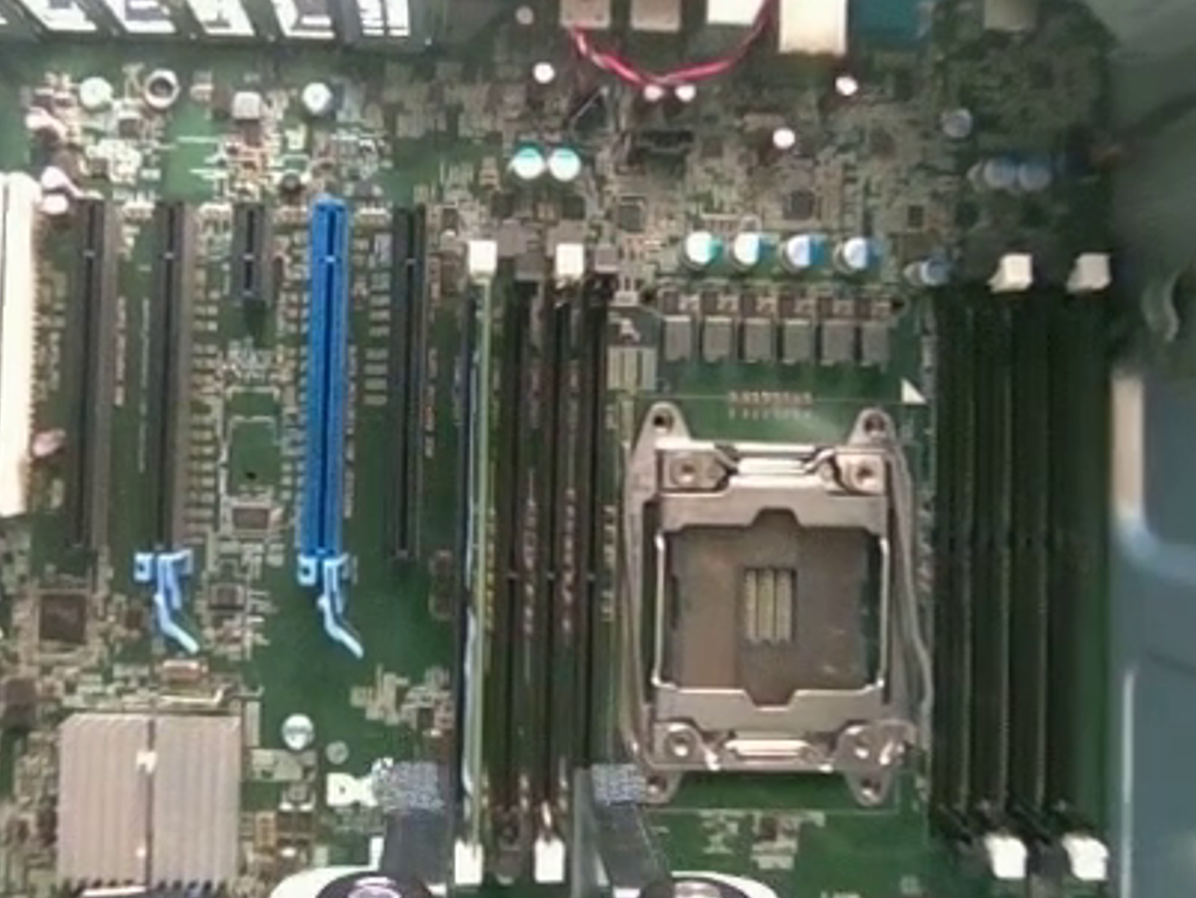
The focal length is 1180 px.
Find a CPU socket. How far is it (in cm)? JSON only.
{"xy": [769, 584], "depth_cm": 30.9}
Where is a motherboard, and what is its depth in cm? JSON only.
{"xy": [459, 411], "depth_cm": 31.1}
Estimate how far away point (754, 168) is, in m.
0.316
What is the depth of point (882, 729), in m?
0.306
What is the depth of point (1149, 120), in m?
0.297
